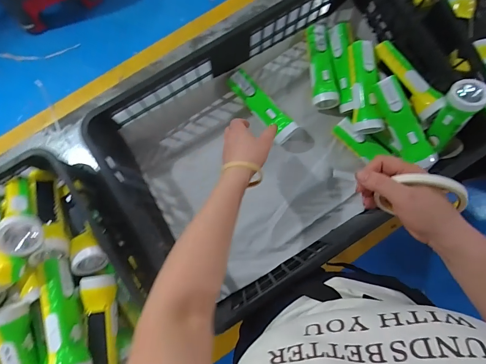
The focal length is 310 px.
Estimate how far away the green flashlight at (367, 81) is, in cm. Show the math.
Opposite edges: (359, 39), (369, 134)
Actual size ≈ 18.0 cm
Size in pixels = √((369 − 359)² + (134 − 39)²) = 96 px
Depth = focal length × actual size / size in pixels = 310 × 18.0 / 96 = 58.1 cm
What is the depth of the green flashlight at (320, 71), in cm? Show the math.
Opposite edges: (318, 23), (327, 109)
Actual size ≈ 18.0 cm
Size in pixels = √((327 − 318)² + (109 − 23)²) = 86 px
Depth = focal length × actual size / size in pixels = 310 × 18.0 / 86 = 64.9 cm
